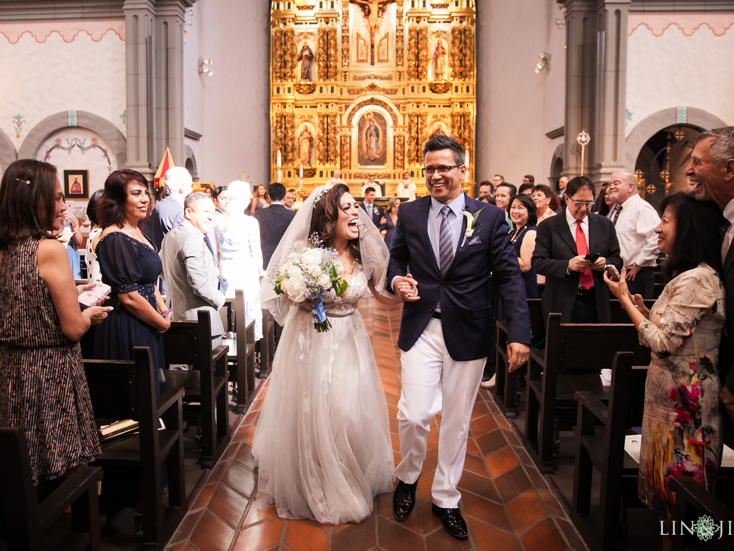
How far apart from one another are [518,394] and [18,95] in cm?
995

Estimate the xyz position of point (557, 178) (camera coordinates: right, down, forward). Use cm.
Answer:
(382, -194, 1092)

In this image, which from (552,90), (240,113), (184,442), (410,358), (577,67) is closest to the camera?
(410,358)

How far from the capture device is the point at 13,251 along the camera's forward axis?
204cm

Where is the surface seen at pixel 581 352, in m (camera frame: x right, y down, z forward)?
(1.27, 0.45, 3.23)

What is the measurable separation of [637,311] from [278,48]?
1542 centimetres

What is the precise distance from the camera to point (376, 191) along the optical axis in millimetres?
13889

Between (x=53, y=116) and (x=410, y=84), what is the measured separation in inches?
369

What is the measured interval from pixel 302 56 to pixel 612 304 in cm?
1365

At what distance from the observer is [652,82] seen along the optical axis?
907 centimetres

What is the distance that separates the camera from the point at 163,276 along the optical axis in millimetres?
4669

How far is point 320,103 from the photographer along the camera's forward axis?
1567cm

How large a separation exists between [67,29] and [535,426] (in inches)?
396

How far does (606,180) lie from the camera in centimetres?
896

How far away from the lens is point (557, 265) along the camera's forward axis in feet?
12.8

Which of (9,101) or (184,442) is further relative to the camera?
(9,101)

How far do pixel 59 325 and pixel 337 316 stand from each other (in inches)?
54.0

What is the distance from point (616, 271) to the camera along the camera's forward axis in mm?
2447

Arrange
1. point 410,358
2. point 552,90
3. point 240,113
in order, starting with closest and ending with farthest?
point 410,358
point 552,90
point 240,113

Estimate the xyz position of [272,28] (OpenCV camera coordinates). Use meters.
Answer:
(-2.70, -7.10, 15.72)

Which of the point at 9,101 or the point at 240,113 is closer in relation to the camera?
the point at 9,101

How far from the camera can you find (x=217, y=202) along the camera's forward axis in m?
5.38

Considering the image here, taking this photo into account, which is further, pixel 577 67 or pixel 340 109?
pixel 340 109
